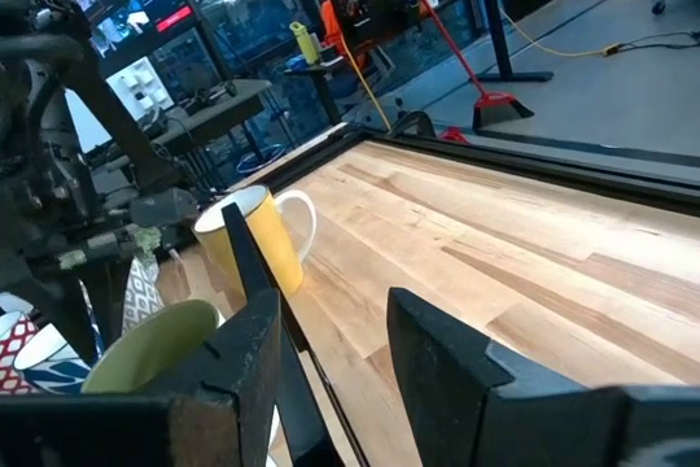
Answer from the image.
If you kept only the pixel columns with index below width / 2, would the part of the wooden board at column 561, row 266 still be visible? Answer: No
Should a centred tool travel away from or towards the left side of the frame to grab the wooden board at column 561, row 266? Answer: Away from
